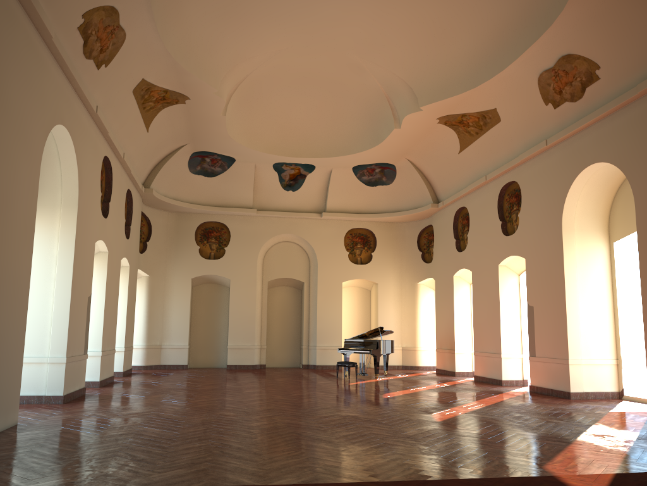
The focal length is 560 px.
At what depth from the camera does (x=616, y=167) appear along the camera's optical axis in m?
11.1

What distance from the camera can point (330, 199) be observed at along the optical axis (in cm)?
1984

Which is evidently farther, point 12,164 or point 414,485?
point 12,164

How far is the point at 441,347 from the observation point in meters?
18.1

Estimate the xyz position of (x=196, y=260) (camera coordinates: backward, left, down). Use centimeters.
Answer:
(-1926, 435, 40)

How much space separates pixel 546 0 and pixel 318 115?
8355 mm

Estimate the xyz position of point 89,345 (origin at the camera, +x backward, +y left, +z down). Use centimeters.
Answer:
(-1248, 521, 215)

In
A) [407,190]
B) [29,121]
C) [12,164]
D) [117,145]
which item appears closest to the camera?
[12,164]

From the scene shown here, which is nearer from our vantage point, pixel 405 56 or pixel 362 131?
pixel 405 56

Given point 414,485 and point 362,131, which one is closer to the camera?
point 414,485

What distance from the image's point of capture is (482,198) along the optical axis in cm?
1550

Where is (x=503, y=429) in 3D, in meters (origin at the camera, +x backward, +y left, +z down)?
(-7.55, -2.43, 2.44)

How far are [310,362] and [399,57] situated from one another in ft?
35.5

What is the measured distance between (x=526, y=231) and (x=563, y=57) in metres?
4.07

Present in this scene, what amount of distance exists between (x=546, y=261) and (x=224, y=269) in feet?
35.9

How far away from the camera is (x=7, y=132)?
683 cm

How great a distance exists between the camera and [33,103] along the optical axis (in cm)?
770

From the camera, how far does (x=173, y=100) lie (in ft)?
44.2

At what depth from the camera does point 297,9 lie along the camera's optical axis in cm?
1228

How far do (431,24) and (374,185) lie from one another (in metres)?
7.71

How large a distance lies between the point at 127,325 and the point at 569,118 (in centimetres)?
1237

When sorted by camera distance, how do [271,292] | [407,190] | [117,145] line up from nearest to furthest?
[117,145], [407,190], [271,292]

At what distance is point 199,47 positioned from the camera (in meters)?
12.2
